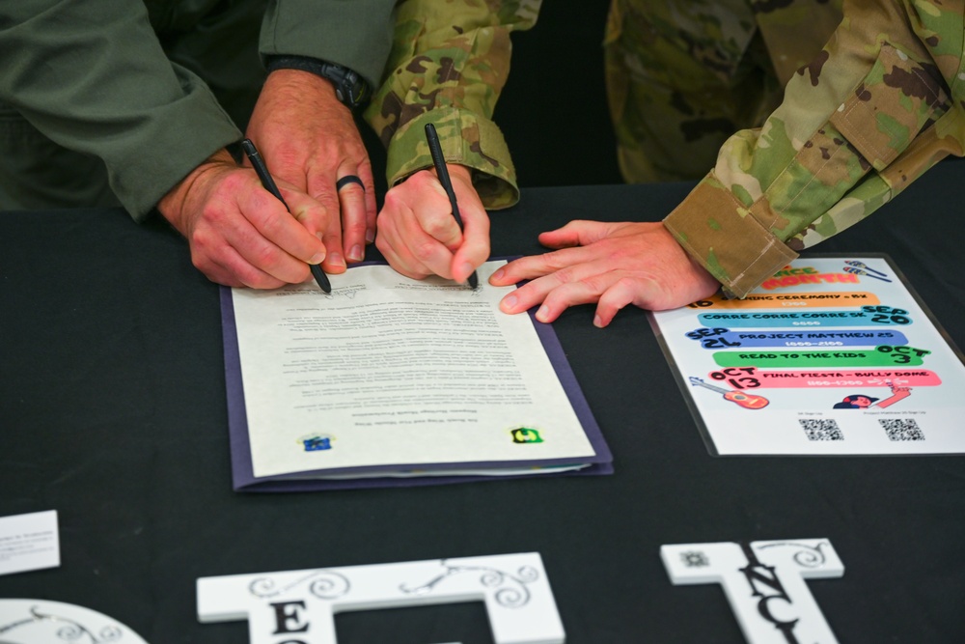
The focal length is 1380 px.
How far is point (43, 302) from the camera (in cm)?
97.0
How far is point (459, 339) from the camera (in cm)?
94.5
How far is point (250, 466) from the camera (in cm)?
82.6
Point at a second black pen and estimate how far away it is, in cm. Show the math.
Pixel: (278, 195)
Endpoints: (245, 139), (328, 292)
Size in pixels = √((328 − 245)² + (292 − 139)²) = 174 px
True size ≈ 12.5 cm
Depth = focal length × true size / size in pixels = 1380 × 12.5 / 174 = 99.1 cm
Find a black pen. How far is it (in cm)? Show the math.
Pixel: (445, 182)
Endpoints: (427, 123), (478, 287)
Size in pixels = √((478 − 427)² + (287 − 123)²) = 172 px
True size ≈ 12.7 cm
Depth = focal length × true size / size in pixels = 1380 × 12.7 / 172 = 101.9 cm
